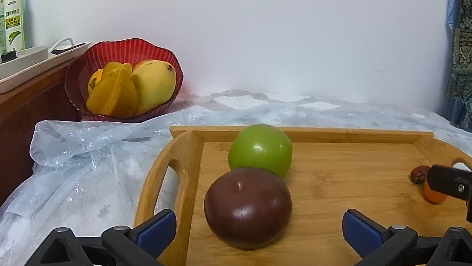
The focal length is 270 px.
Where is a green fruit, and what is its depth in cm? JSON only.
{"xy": [261, 150], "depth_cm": 22.8}
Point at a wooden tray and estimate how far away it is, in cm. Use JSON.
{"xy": [353, 171], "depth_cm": 29.0}
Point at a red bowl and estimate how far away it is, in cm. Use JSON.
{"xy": [125, 45], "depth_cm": 47.2}
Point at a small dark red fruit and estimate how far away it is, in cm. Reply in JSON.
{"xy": [419, 174], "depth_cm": 26.5}
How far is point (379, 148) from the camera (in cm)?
34.0
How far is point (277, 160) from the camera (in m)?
0.232
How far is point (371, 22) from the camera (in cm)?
56.1
